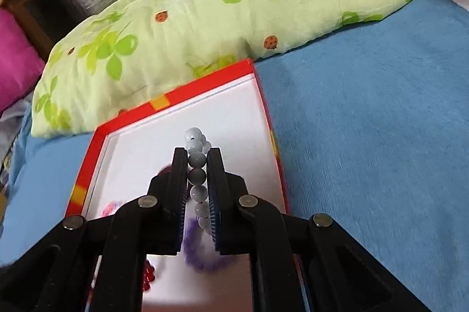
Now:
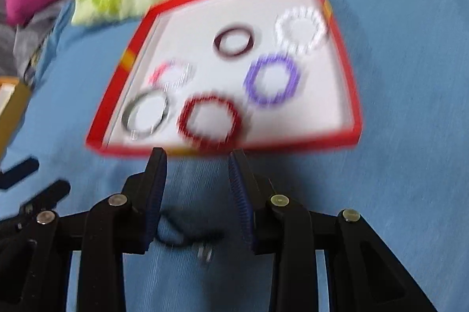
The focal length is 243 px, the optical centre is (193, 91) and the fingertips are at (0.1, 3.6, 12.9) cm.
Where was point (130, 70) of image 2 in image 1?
[84, 201]
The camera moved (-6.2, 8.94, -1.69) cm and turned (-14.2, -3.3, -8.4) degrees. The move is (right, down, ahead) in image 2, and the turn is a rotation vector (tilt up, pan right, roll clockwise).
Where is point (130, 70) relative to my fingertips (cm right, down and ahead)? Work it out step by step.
In image 1: (84, 201)
Lens distortion: too large to triangulate
Depth: about 33.9 cm
Right of the camera: about -9.0 cm
Down from the camera: about -3.0 cm
From the fingertips = (right, down, depth) - fingertips = (-9.0, -3.0, 33.9) - (0.1, 3.6, 12.9) = (-9.1, -6.6, 21.0) cm
Between the fingers? no
